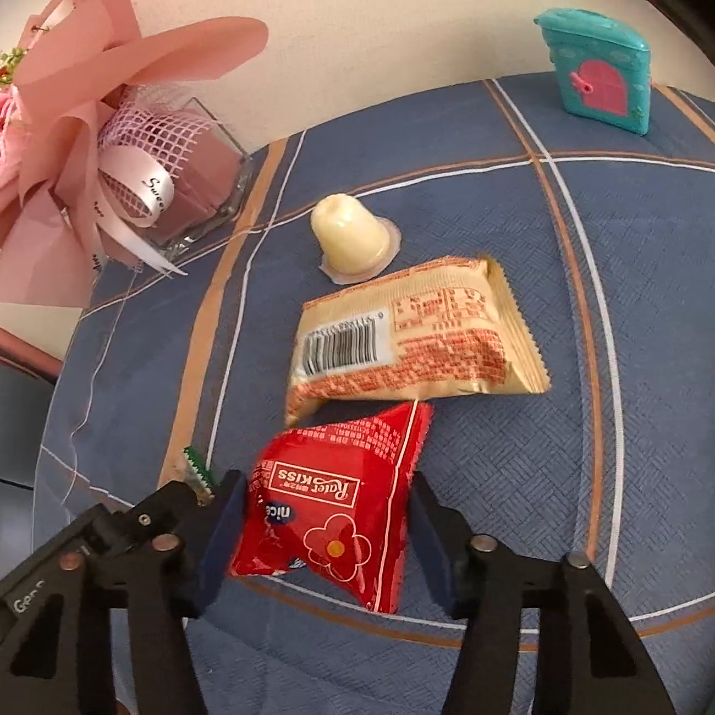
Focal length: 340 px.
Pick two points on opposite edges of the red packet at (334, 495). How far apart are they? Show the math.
Real size ≈ 5.1 cm
Endpoints: (250, 480), (406, 508)
Size in pixels = √((406 - 250)² + (508 - 480)²) = 158 px
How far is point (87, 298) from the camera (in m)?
0.22
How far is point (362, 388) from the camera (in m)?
0.12
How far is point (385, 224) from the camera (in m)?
0.17
